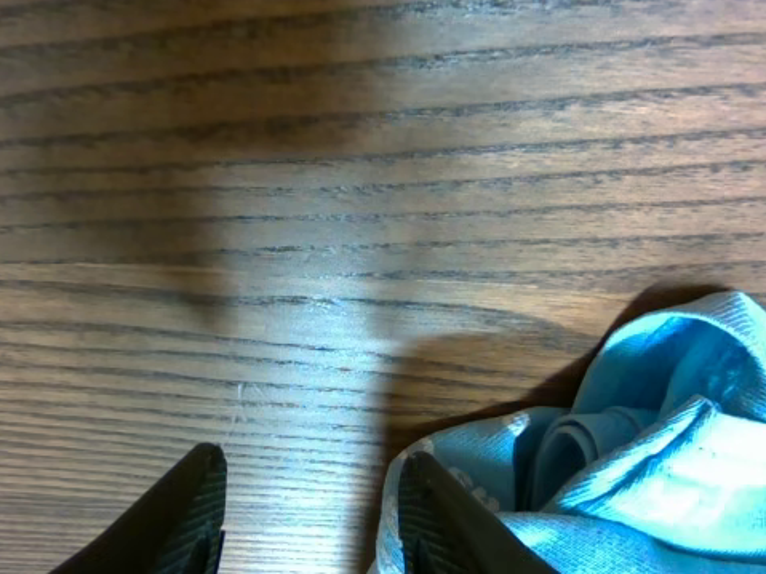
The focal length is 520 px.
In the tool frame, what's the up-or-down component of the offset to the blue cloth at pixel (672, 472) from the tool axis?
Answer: down 4mm
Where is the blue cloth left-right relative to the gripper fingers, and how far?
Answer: right 70mm
